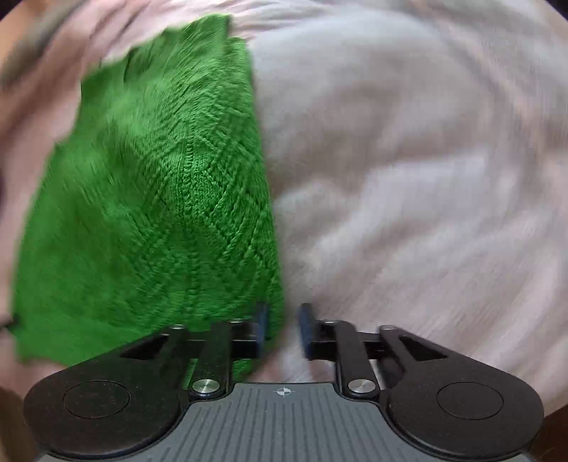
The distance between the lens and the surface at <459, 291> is 130 millimetres.
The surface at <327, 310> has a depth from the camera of 150 millimetres.
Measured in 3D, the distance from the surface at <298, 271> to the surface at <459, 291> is 101 millimetres.
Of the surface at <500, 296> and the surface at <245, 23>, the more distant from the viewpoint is the surface at <245, 23>.
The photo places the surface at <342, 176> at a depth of 178 millimetres.
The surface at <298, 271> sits 163 millimetres from the camera.
